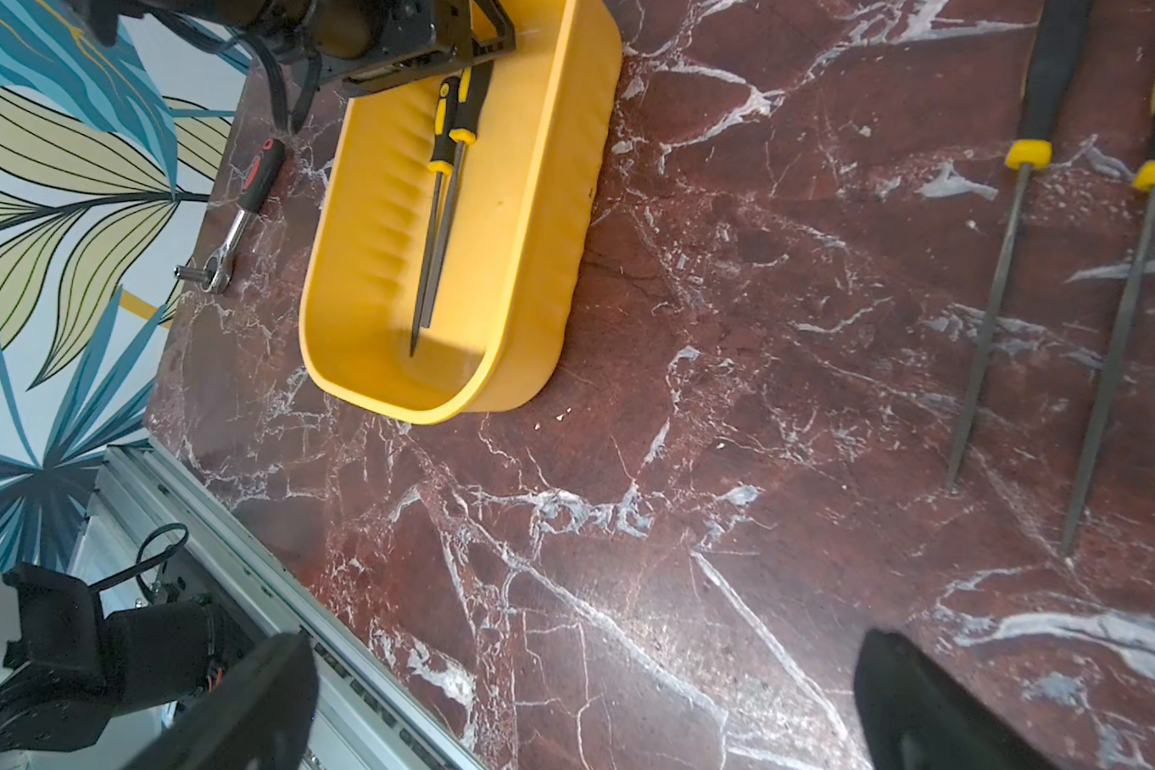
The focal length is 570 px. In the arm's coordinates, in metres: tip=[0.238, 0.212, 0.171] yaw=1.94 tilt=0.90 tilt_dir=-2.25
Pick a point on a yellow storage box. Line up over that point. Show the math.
Yellow storage box: at (355, 316)
Spot straight below the gripper: (804, 576)
Gap right in the picture ≈ -0.252 m
Gap up in the picture ≈ 0.133 m
Picture right, in the arm's axes = (cos(yaw), sin(yaw)) = (cos(1.94), sin(1.94)) = (-0.361, 0.933)
Picture up, in the arm's axes = (-sin(yaw), cos(yaw)) = (-0.933, -0.361)
Move = gap right × picture right + gap up × picture up = -0.252 × (-0.361, 0.933) + 0.133 × (-0.933, -0.361) = (-0.033, -0.283) m
Target = tip + move = (0.238, 0.212) + (-0.033, -0.283) = (0.205, -0.071) m
Length of the move = √((-0.033)² + (-0.283)²) = 0.285 m
Lined up to begin with (within 0.02 m)? 0.285 ≥ 0.02, so no
